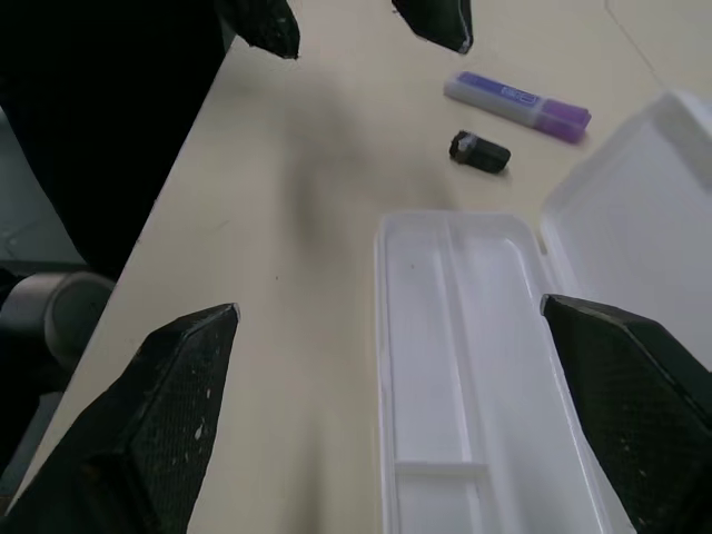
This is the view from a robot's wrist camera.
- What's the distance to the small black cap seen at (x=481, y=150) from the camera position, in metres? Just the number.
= 0.288
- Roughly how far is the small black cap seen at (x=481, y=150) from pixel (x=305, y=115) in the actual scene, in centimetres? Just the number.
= 13.0
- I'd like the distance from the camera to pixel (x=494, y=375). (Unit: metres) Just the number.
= 0.202
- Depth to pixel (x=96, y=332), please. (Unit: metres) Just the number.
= 0.213
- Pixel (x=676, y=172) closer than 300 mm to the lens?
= Yes.
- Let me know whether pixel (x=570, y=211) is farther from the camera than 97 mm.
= Yes.
